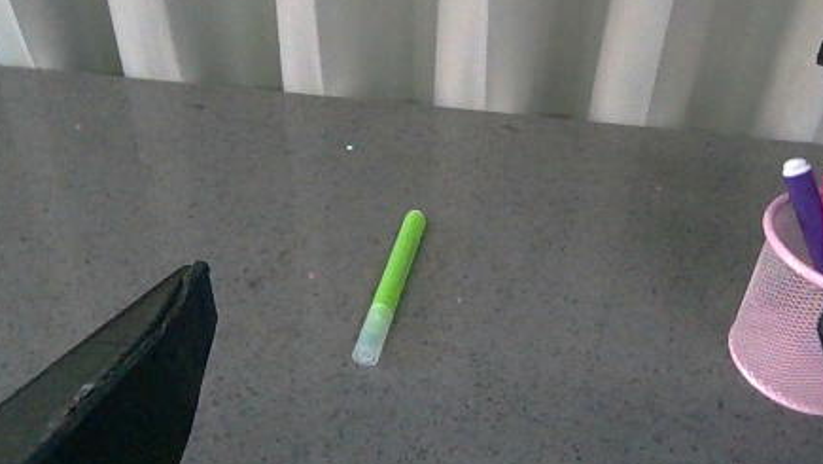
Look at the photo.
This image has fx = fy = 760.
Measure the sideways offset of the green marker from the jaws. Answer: left 4.9 centimeters
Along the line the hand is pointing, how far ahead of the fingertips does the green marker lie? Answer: 25.3 centimeters
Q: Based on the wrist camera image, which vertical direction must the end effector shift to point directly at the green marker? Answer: down
